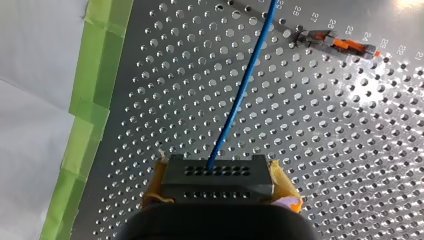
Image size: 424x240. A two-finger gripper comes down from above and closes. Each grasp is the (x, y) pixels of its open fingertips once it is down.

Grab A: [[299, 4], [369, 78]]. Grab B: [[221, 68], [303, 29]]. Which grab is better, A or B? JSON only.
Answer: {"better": "A", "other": "finger_hits_object"}

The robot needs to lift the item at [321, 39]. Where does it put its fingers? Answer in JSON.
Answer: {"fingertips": [[325, 65], [344, 18]]}

